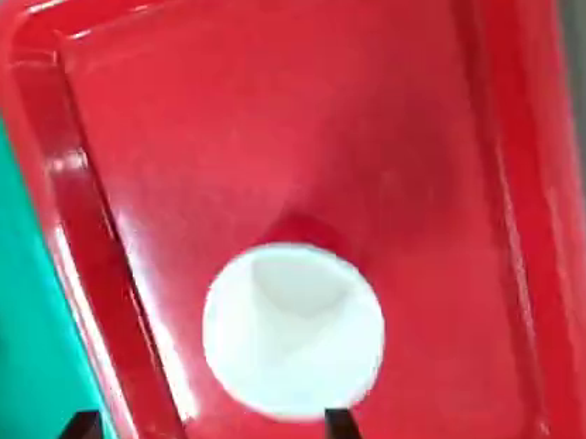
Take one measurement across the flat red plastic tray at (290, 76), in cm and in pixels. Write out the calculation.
Real size ~ 26.9 cm
Opposite edges: (50, 252), (579, 177)
Size in pixels = sqrt((579 - 50)**2 + (252 - 177)**2) = 534 px
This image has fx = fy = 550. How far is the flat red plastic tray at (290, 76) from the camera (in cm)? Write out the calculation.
Distance = focal length * real size / size in pixels = 550 * 26.9 / 534 = 27.7 cm
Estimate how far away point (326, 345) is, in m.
0.23
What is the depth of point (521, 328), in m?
0.30
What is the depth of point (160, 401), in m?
0.34
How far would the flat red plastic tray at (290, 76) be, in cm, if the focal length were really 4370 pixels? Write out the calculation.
Distance = focal length * real size / size in pixels = 4370 * 26.9 / 534 = 220.1 cm
